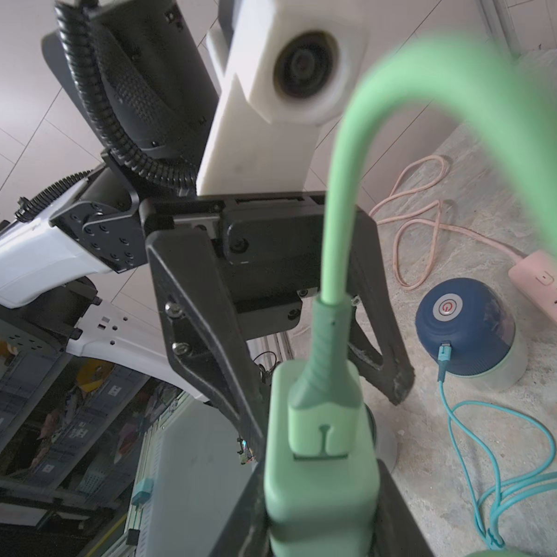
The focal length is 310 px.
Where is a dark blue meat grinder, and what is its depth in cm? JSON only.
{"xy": [465, 328], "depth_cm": 29.1}
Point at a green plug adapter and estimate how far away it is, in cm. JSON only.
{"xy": [321, 481], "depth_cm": 7.4}
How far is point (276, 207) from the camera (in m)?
0.149
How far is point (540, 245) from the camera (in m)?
0.401
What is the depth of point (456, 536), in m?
0.312
